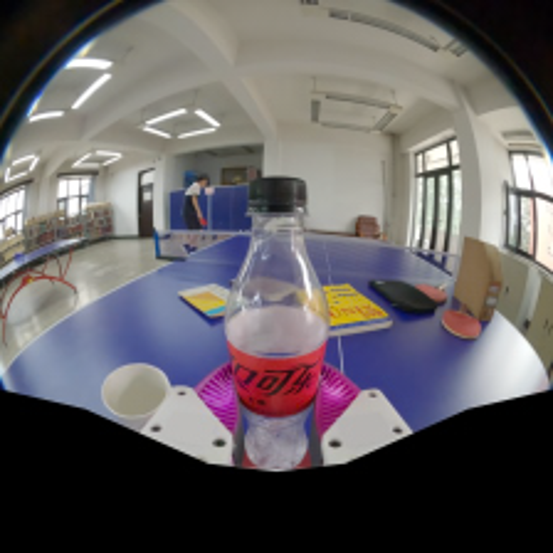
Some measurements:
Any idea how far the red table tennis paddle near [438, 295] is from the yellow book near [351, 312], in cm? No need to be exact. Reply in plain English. The segment joining the red table tennis paddle near [438, 295] and the yellow book near [351, 312] has a length of 43 cm.
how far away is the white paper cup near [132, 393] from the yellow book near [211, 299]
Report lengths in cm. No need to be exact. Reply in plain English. Going straight from the yellow book near [211, 299] to the white paper cup near [132, 393] covers 41 cm.
